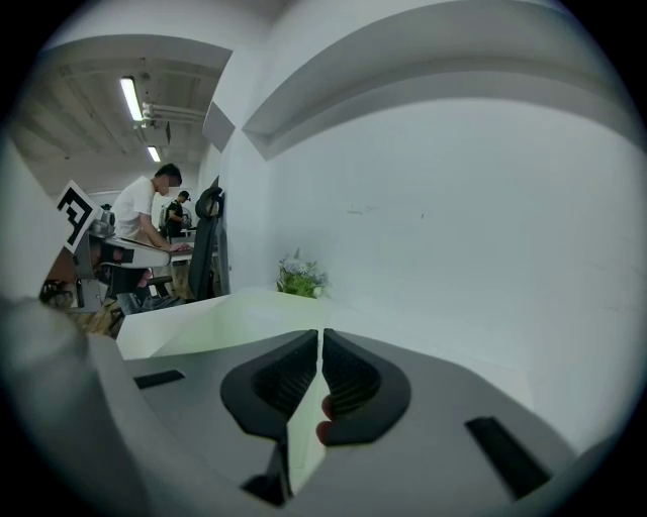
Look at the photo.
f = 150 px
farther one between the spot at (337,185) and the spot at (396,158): spot at (337,185)
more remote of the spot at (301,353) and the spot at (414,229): spot at (414,229)
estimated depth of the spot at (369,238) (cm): 37
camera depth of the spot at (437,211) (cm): 26
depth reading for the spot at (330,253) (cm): 47
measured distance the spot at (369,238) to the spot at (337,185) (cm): 19
